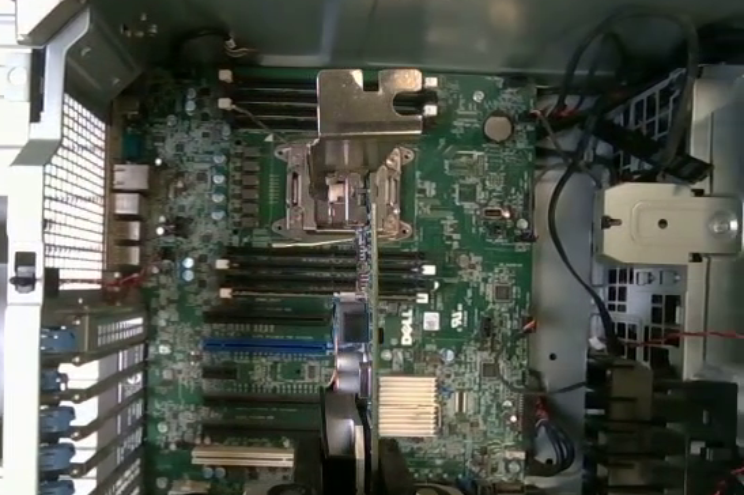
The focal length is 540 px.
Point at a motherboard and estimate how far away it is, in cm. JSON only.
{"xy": [279, 226], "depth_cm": 39.4}
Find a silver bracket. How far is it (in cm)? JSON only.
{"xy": [654, 223], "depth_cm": 32.0}
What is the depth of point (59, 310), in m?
0.28
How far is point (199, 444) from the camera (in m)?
0.39
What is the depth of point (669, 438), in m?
0.33
